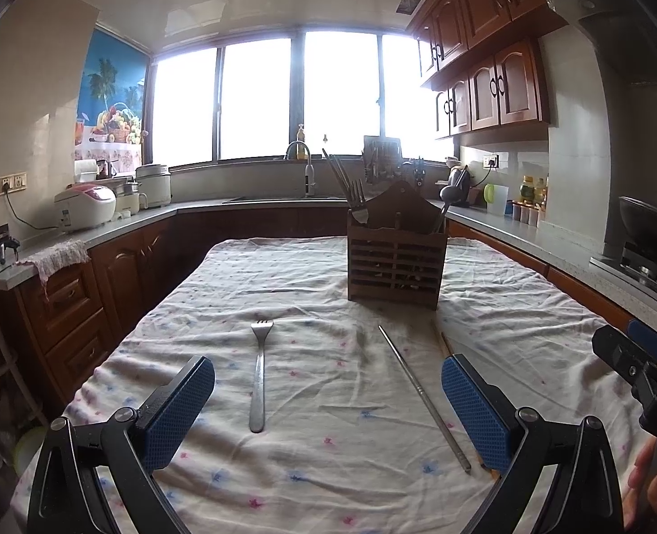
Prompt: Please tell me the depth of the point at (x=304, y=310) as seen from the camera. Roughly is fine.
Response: 15 in

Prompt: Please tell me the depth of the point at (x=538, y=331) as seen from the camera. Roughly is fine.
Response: 12 in

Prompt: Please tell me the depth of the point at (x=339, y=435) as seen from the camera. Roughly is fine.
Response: 7 in

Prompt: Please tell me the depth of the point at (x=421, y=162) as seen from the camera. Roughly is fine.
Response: 67 in

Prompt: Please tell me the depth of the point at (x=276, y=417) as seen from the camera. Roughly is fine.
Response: 8 in

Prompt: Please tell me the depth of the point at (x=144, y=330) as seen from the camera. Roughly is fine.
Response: 12 in

